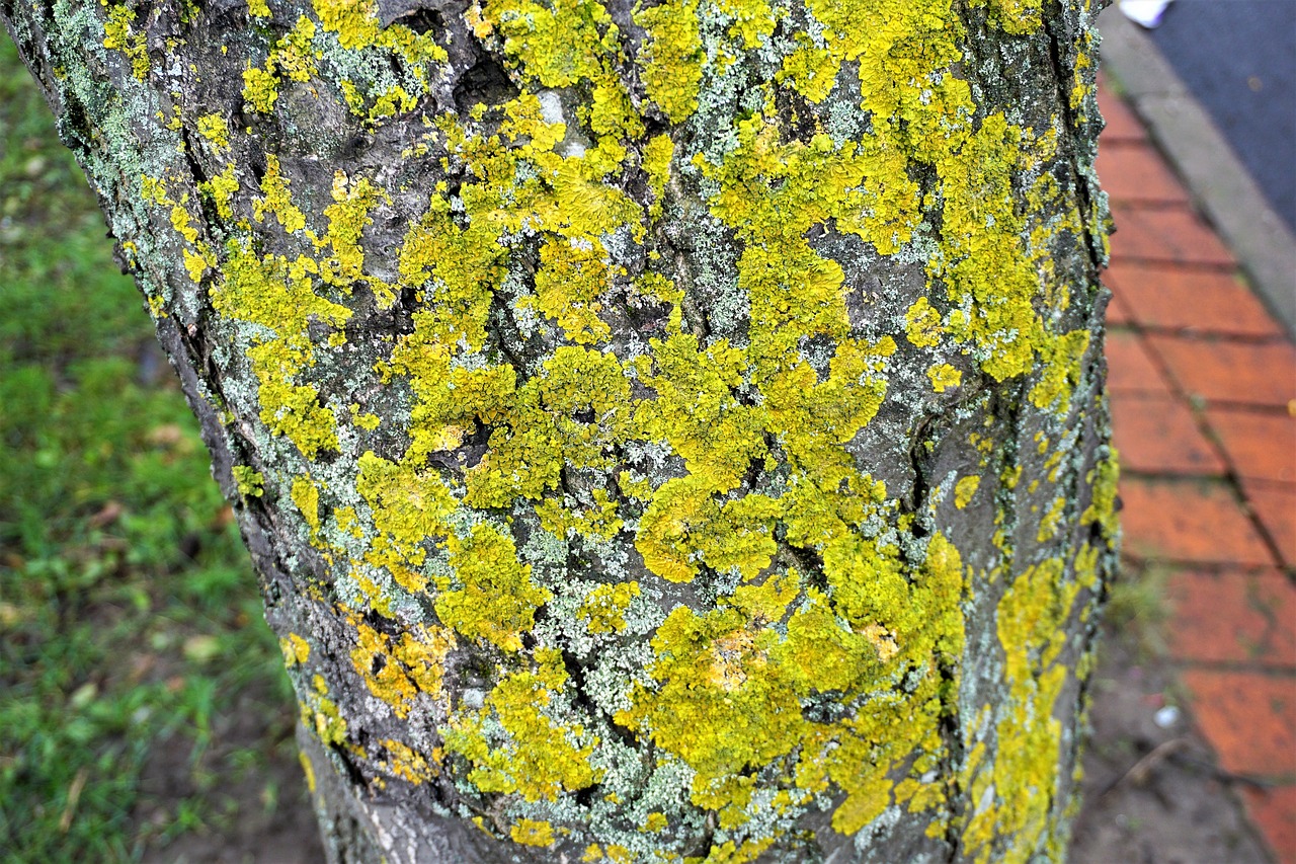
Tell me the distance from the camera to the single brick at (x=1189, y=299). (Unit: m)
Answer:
1.3
